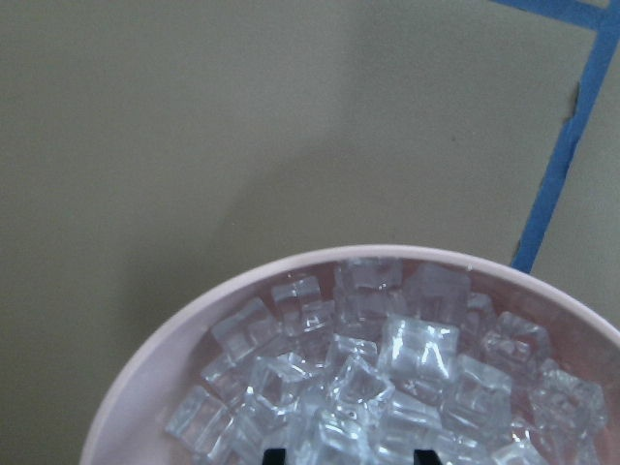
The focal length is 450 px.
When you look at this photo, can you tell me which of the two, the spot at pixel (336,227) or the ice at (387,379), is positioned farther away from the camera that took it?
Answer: The spot at pixel (336,227)
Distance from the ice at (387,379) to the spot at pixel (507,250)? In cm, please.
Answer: Approx. 9.4 centimetres
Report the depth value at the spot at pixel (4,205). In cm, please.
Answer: Approx. 23.9 centimetres
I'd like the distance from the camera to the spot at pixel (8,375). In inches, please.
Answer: Approx. 10.0 inches
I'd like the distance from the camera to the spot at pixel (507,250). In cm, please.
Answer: Approx. 22.0 centimetres
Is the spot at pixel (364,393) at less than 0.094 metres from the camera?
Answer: No
